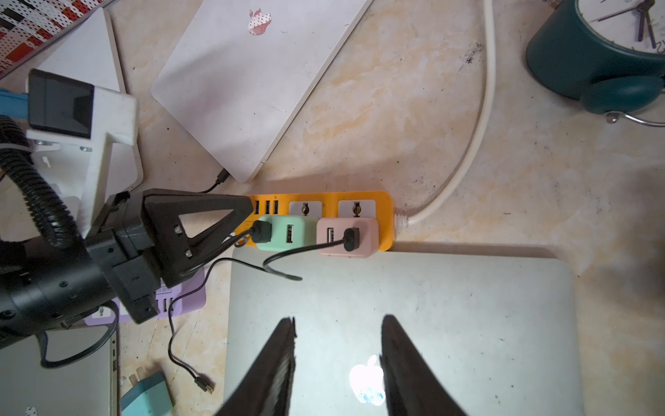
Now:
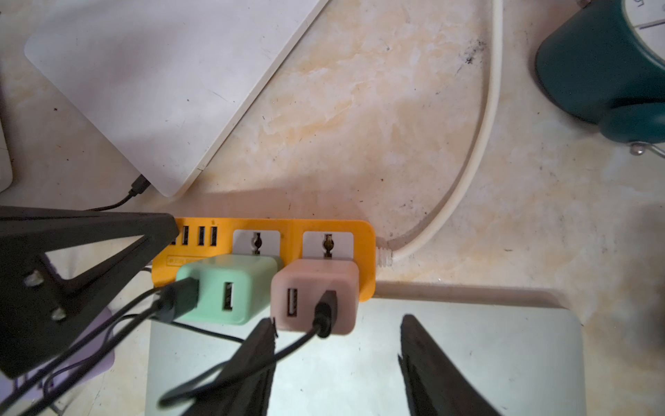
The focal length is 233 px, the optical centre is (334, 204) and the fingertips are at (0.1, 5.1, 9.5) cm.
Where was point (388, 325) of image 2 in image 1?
[402, 272]
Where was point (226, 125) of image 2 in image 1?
[280, 129]
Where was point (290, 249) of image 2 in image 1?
[329, 212]
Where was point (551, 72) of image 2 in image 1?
[539, 62]
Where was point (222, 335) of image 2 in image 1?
[282, 273]
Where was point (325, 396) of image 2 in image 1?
[354, 325]
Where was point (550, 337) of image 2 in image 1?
[543, 283]
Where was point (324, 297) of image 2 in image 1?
[350, 227]
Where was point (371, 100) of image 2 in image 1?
[388, 100]
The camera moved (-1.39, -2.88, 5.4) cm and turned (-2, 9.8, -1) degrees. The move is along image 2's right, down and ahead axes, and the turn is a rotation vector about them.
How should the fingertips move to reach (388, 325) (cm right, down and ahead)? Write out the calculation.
Match in image 1: (402, 272)
Lens distortion: small
With the camera's turn undone = (402, 272) rotated by (2, -9.8, 1) degrees = (359, 262)
Shift in y = 262 - 325 = -63 px
Pixels from centre = 262 - 204 = 58 px
Depth = (focal length * move down - pixels from centre * move ahead) / shift = (233 * (-2.88) - 58 * 5.4) / (-63) = (-671.04 - 313.2) / (-63) = -984.24 / (-63) = 15.6 cm
Right of the camera ~ 3.6 cm
Down from the camera ~ 7.5 cm
From the fingertips = (right, down, depth) - fingertips = (3.6, 7.5, 15.6) - (0.1, 5.1, 9.5) = (3.5, 2.4, 6.1) cm
Between the fingers? no
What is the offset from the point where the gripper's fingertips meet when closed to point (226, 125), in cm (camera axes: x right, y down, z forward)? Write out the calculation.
Match in image 1: (280, 129)
Lens distortion: small, but non-square pixels can throw off triangulation
Depth by eye ~ 18.7 cm
Right of the camera ~ -8.7 cm
Down from the camera ~ -5.9 cm
From the fingertips = (right, down, depth) - fingertips = (-8.7, -5.9, 18.7) - (0.1, 5.1, 9.5) = (-8.8, -11.0, 9.2) cm
Between the fingers? no
